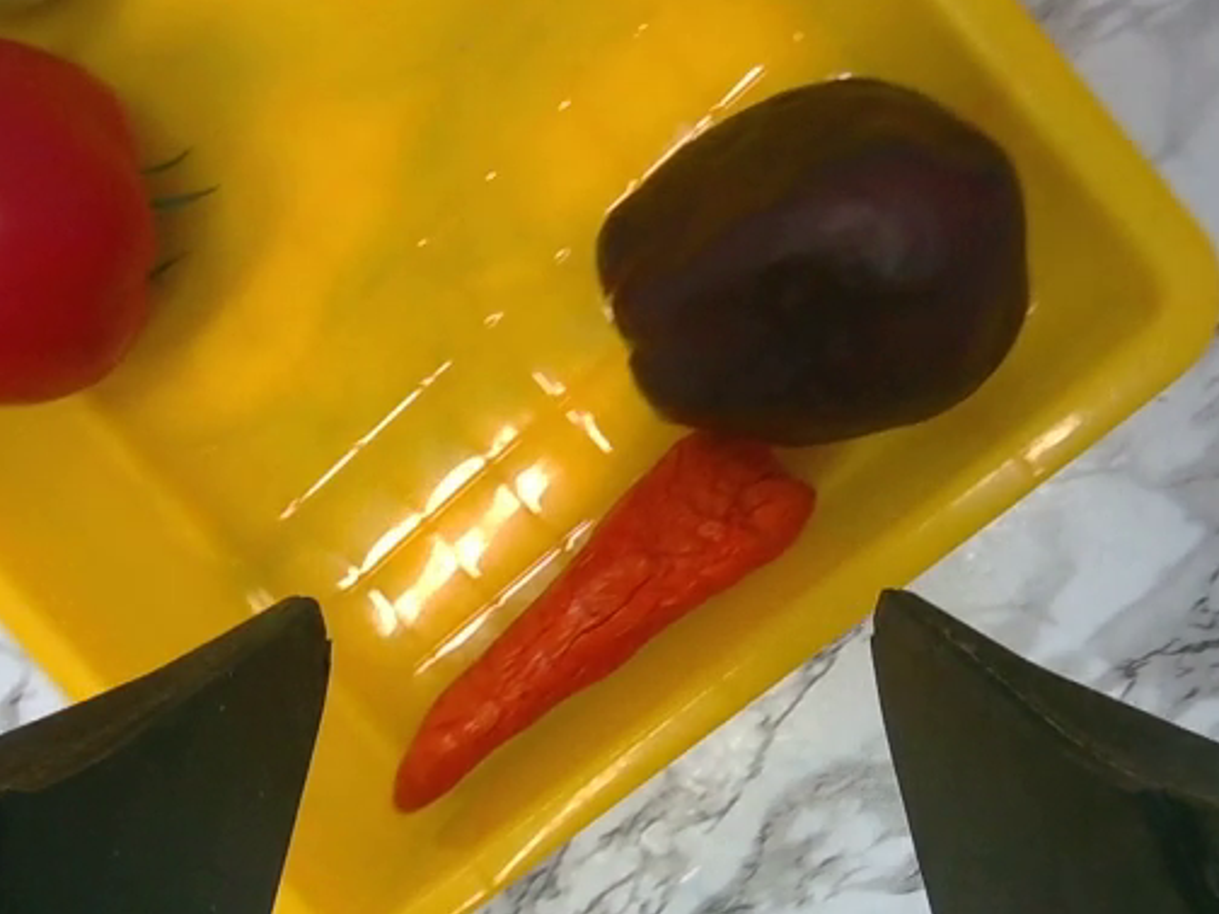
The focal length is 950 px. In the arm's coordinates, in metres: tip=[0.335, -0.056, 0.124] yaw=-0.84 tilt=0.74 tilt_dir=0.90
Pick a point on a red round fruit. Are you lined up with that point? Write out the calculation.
Red round fruit: at (3, 209)
Going straight down, the gripper lands at: (653, 535)
Offset right in the image ≈ -0.131 m
Offset up in the image ≈ 0.072 m
Image right, in the arm's axes = (cos(yaw), sin(yaw)) = (cos(-0.84), sin(-0.84)) = (0.667, -0.745)
Image up, in the arm's axes = (-sin(yaw), cos(yaw)) = (0.745, 0.667)
Move = offset right × image right + offset up × image up = -0.131 × (0.667, -0.745) + 0.072 × (0.745, 0.667) = (-0.034, 0.146) m
Target = tip + move = (0.335, -0.056) + (-0.034, 0.146) = (0.301, 0.090) m
Length of the move = √((-0.034)² + 0.146²) = 0.150 m
Lined up (within 0.02 m)? 0.150 ≥ 0.02, so no
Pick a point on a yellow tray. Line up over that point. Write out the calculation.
Yellow tray: at (373, 409)
Going straight down, the gripper lands at: (653, 535)
Offset right in the image ≈ -0.082 m
Offset up in the image ≈ 0.027 m
Image right, in the arm's axes = (cos(yaw), sin(yaw)) = (cos(-0.84), sin(-0.84)) = (0.667, -0.745)
Image up, in the arm's axes = (-sin(yaw), cos(yaw)) = (0.745, 0.667)
Move = offset right × image right + offset up × image up = -0.082 × (0.667, -0.745) + 0.027 × (0.745, 0.667) = (-0.035, 0.079) m
Target = tip + move = (0.335, -0.056) + (-0.035, 0.079) = (0.300, 0.023) m
Length of the move = √((-0.035)² + 0.079²) = 0.086 m
Lined up to begin with (within 0.02 m)? 0.086 ≥ 0.02, so no
